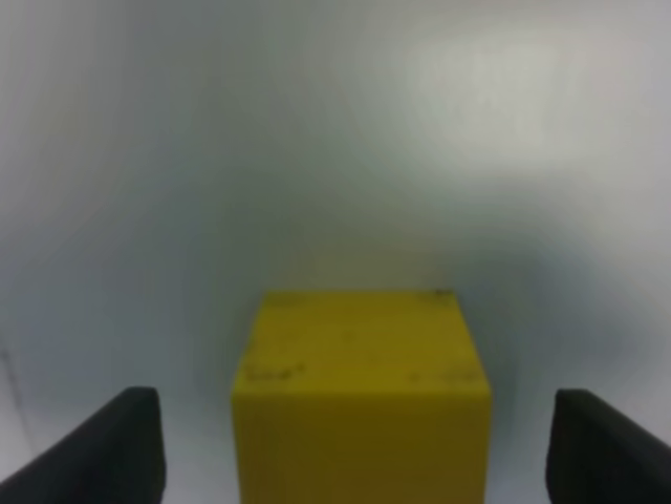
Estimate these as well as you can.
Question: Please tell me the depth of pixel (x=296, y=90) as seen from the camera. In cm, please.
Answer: 12 centimeters.

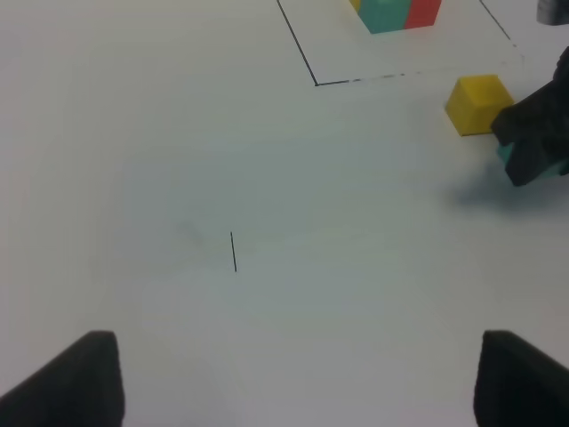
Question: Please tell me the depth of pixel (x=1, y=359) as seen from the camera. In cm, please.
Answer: 36 centimeters.

